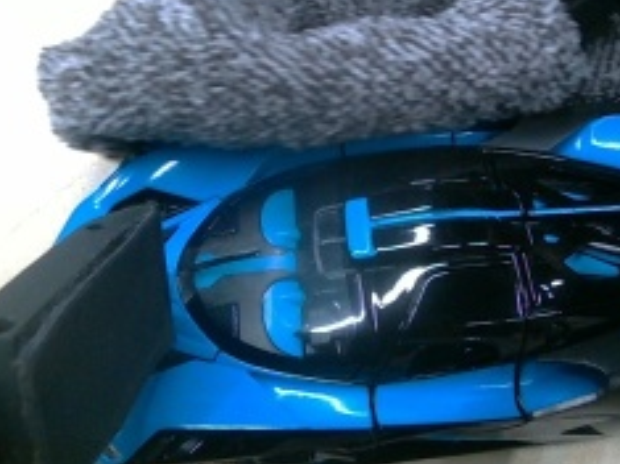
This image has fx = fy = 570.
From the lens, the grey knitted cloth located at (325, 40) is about 98 mm away.
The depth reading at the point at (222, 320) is 103 mm.
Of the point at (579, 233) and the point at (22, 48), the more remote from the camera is the point at (22, 48).
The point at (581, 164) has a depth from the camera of 109 mm.
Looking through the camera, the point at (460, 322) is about 93 mm away.
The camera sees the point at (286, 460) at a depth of 98 mm.
